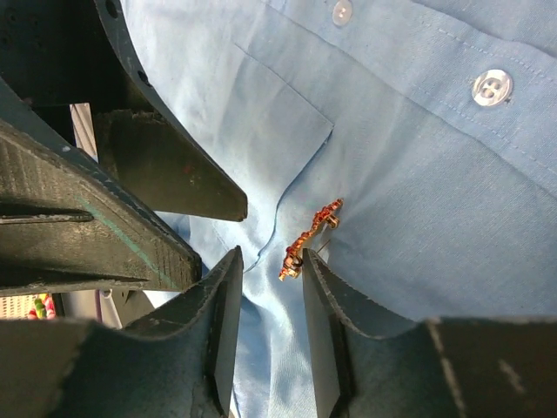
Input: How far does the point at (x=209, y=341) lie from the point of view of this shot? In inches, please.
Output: 3.2 in
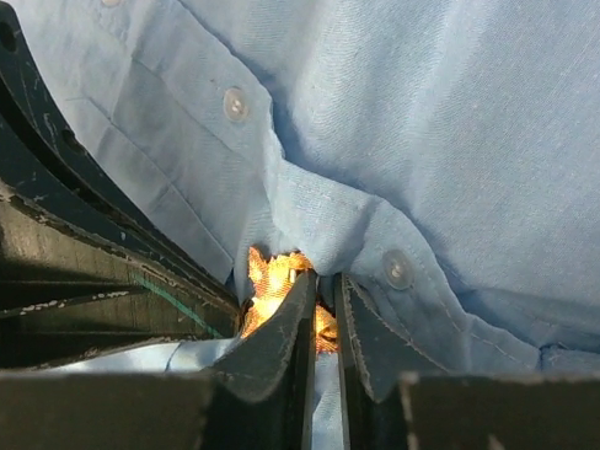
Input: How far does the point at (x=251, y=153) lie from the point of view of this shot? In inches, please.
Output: 6.5 in
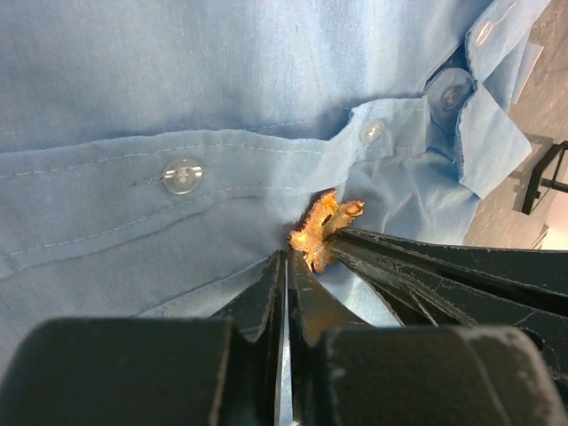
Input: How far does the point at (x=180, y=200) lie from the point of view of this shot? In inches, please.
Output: 4.0 in
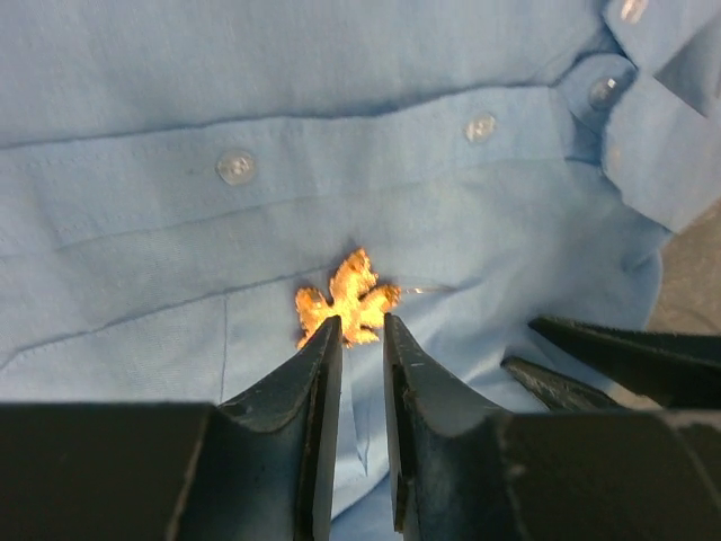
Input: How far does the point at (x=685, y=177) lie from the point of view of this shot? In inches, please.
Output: 7.6 in
